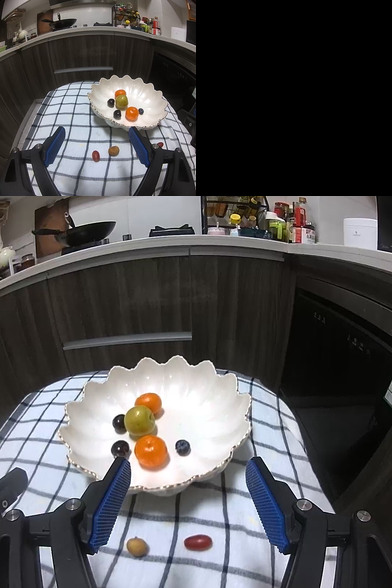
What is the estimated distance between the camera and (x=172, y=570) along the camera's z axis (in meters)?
0.179

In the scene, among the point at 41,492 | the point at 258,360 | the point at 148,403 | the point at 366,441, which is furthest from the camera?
the point at 258,360

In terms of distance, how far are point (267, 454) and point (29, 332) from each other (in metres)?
1.086

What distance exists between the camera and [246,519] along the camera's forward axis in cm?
22.7

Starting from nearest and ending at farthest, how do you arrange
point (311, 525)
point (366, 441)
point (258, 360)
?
point (311, 525) < point (366, 441) < point (258, 360)

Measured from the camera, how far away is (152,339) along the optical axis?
87.9 cm

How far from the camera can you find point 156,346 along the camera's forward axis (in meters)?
0.903

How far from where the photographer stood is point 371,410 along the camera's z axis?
15.32 inches

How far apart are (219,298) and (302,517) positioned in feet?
2.743

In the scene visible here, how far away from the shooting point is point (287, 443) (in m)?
0.322

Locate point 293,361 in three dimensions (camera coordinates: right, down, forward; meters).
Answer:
(0.396, -0.125, 0.831)

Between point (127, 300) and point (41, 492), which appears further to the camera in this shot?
point (127, 300)

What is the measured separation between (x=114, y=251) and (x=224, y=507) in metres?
0.829

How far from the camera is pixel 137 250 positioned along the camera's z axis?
671 millimetres

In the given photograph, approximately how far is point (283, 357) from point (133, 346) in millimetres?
649

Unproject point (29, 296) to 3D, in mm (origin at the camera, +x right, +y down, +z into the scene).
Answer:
(-723, -429, 708)

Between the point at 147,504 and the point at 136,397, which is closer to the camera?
the point at 147,504

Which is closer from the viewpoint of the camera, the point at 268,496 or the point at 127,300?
the point at 268,496

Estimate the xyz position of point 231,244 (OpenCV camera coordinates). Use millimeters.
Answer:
(130, -522, 654)

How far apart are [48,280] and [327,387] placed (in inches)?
43.53

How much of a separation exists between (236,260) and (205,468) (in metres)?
0.743

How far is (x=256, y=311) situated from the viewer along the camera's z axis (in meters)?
0.828

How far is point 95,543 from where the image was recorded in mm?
59
